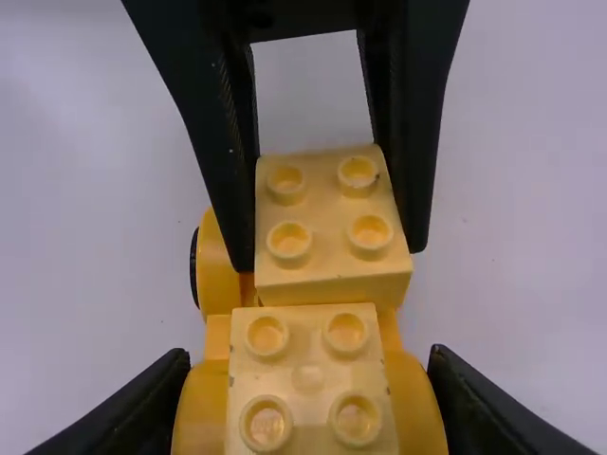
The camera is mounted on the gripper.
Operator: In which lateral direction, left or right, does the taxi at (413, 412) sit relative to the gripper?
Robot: right
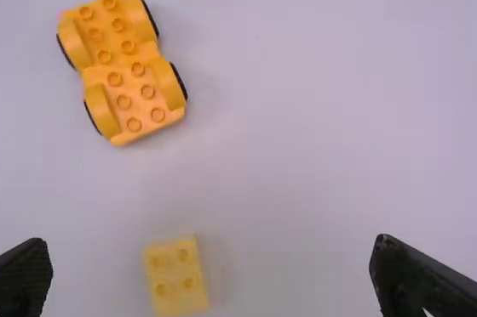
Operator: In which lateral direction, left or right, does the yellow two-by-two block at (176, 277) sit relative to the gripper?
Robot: left
